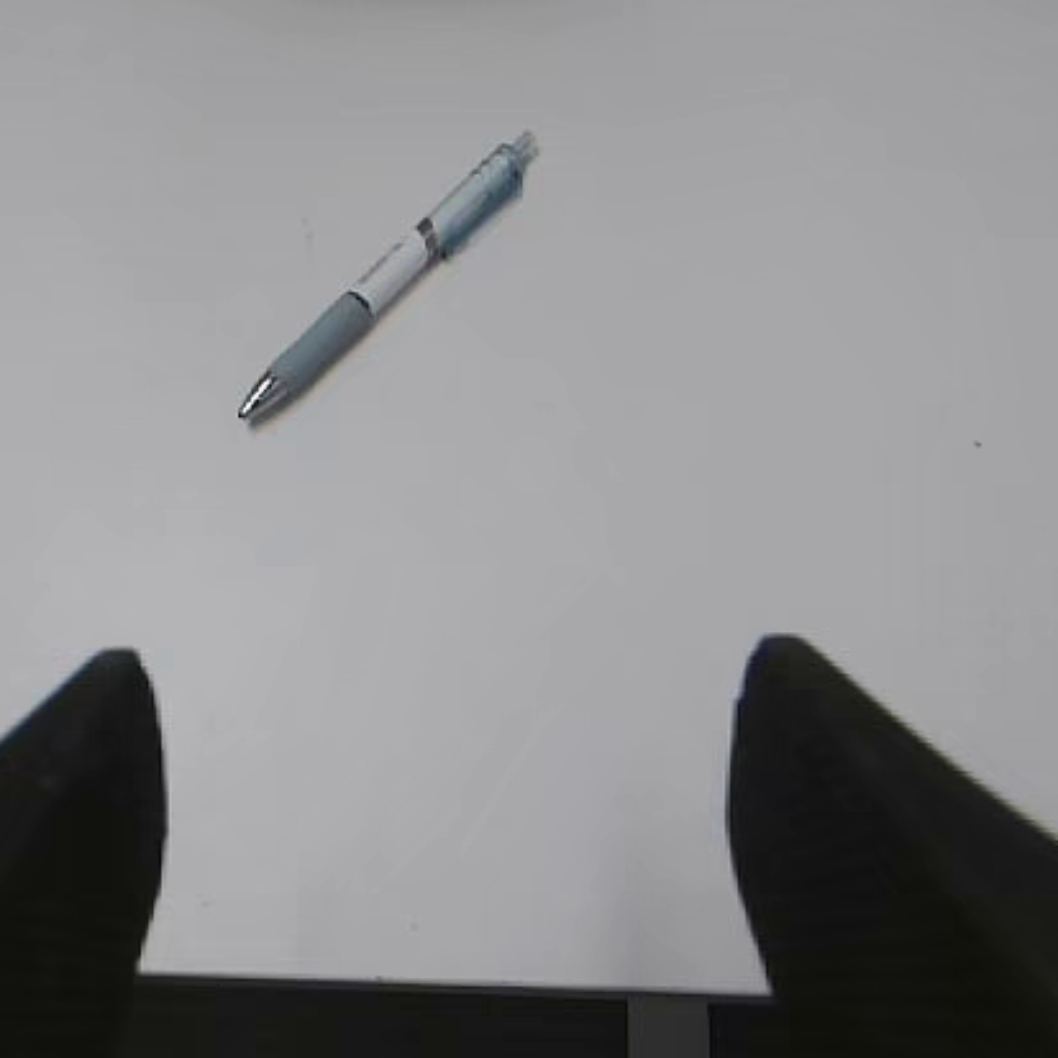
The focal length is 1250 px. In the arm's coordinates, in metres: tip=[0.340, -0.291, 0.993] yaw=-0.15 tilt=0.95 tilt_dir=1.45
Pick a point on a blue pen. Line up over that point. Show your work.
Blue pen: pixel (390, 277)
Going straight down, the gripper lands at: (481, 1028)
Offset right in the picture ≈ -0.023 m
Offset up in the picture ≈ 0.216 m
Picture right, in the arm's axes = (cos(yaw), sin(yaw)) = (cos(-0.15), sin(-0.15)) = (0.989, -0.149)
Picture up, in the arm's axes = (-sin(yaw), cos(yaw)) = (0.149, 0.989)
Move = offset right × picture right + offset up × picture up = -0.023 × (0.989, -0.149) + 0.216 × (0.149, 0.989) = (0.009, 0.217) m
New position = tip + move = (0.340, -0.291) + (0.009, 0.217) = (0.349, -0.074) m
Distance to move = √(0.009² + 0.217²) = 0.217 m
Lined up before the move (within 0.02 m)? 0.217 ≥ 0.02, so no
